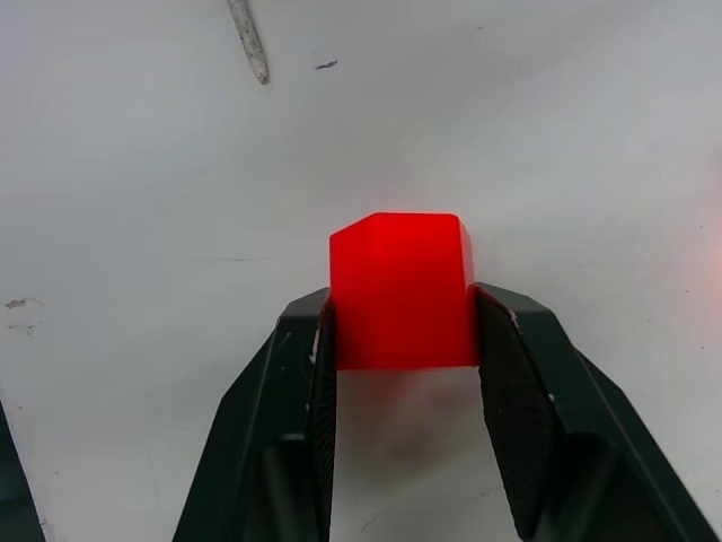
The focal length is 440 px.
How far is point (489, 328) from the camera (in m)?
0.084
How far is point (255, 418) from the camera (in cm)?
6.1
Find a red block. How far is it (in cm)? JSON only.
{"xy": [402, 265], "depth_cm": 8.7}
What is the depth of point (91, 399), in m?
0.097
